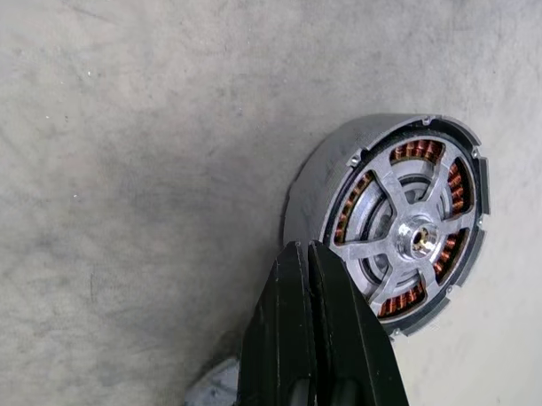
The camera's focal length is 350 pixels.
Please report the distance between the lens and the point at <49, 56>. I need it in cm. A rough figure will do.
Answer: Estimated at 9 cm.
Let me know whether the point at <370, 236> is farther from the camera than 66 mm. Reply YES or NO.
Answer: YES
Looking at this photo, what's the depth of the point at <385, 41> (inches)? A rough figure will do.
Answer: It's roughly 6 in from the lens.
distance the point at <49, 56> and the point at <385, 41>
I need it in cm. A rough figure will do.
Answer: Straight line: 12 cm.
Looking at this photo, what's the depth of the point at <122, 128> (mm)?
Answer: The depth is 102 mm.
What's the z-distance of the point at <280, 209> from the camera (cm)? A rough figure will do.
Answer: Looks like 13 cm.
